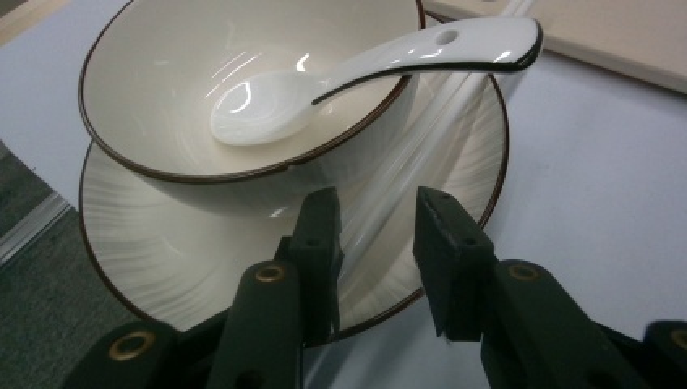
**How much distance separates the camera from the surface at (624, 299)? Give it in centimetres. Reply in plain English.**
It's 13.1 centimetres away.

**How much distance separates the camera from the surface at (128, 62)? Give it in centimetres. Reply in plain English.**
It's 13.3 centimetres away.

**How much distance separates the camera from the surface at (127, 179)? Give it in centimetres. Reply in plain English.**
It's 16.3 centimetres away.

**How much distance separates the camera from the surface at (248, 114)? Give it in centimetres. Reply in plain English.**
It's 15.4 centimetres away.

